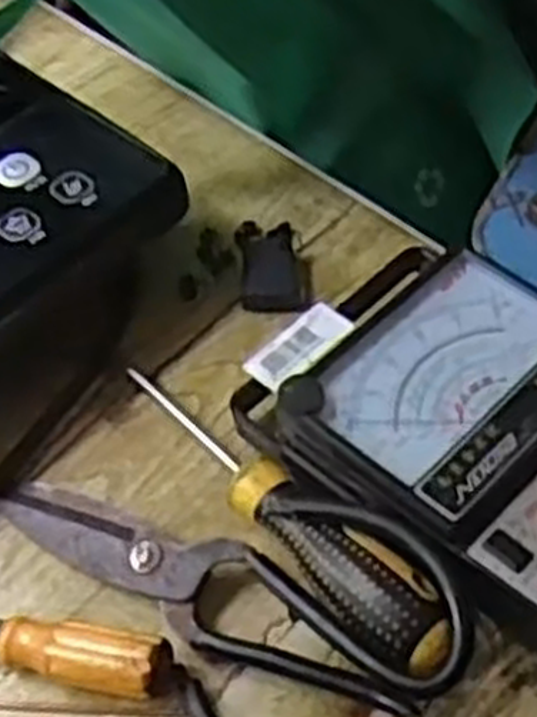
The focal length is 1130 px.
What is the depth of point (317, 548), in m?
0.42
